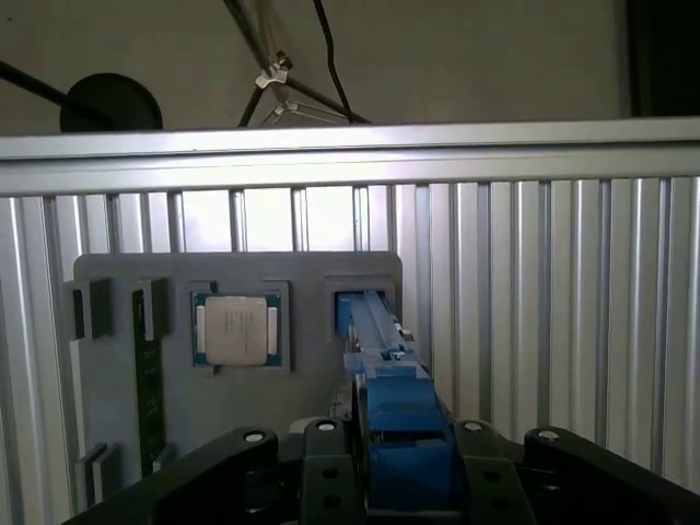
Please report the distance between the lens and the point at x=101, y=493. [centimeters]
25.9 cm
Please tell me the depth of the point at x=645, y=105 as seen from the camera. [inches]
40.1 in
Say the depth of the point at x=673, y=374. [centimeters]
29.0 cm
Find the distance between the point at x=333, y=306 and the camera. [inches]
10.1 in
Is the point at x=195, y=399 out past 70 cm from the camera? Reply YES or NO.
NO
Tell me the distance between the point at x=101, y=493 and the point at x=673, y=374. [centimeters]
37.7 cm
